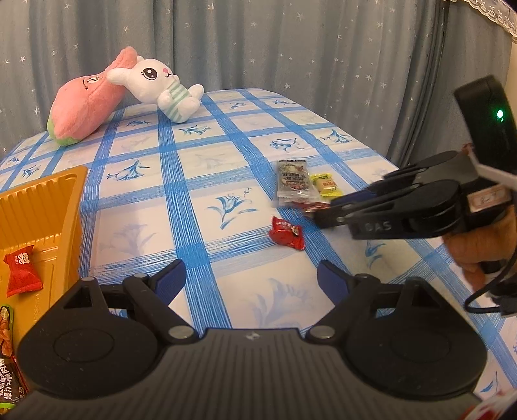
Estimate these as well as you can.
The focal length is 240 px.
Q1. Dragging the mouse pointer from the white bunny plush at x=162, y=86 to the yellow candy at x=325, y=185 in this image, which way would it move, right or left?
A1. Right.

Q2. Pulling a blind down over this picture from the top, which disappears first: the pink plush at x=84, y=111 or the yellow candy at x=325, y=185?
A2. The pink plush.

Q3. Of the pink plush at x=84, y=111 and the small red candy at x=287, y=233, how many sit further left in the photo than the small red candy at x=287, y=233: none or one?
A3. One.

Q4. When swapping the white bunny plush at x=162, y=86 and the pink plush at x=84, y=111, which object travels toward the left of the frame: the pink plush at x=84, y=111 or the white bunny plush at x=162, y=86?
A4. The white bunny plush.

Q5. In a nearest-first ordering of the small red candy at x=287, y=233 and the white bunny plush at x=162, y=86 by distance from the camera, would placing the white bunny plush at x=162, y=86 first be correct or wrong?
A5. Wrong.

